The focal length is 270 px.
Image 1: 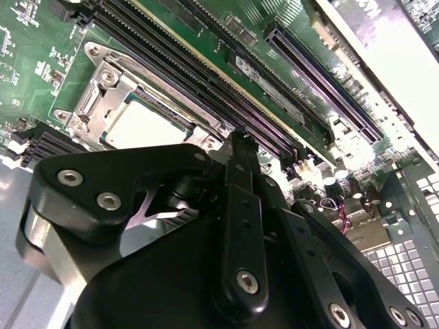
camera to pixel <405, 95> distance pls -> Seen from the camera, pixel <405, 95> lies at a depth of 2.7in.
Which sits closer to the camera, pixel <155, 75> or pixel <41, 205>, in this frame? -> Of pixel <155, 75> and pixel <41, 205>, nearest the camera position is pixel <41, 205>.
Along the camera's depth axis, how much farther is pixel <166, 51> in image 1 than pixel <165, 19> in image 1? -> Along the depth axis, pixel <166, 51> in image 1 lies beyond pixel <165, 19> in image 1 by 1.4in.
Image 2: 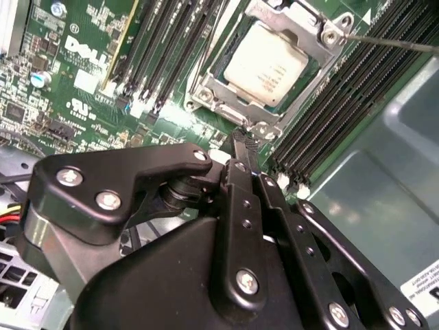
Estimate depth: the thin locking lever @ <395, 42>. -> The thin locking lever @ <395, 42> has a depth from the camera of 5.0in.
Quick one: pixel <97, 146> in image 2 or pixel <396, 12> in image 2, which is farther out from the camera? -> Of pixel <396, 12> in image 2 and pixel <97, 146> in image 2, the more distant from the viewpoint is pixel <97, 146> in image 2.
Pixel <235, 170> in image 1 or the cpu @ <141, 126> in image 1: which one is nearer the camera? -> Between pixel <235, 170> in image 1 and the cpu @ <141, 126> in image 1, the one that comes first in depth is pixel <235, 170> in image 1.
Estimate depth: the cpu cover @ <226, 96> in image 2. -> The cpu cover @ <226, 96> in image 2 sits 7.0in from the camera.
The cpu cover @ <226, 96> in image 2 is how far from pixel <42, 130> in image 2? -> Straight-line distance, pixel <42, 130> in image 2 to the cpu cover @ <226, 96> in image 2: 5.3in.
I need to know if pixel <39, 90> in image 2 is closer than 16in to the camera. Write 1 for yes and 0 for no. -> 1
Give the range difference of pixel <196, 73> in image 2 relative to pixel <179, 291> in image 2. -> Pixel <196, 73> in image 2 is more remote from the camera than pixel <179, 291> in image 2 by 4.5in.
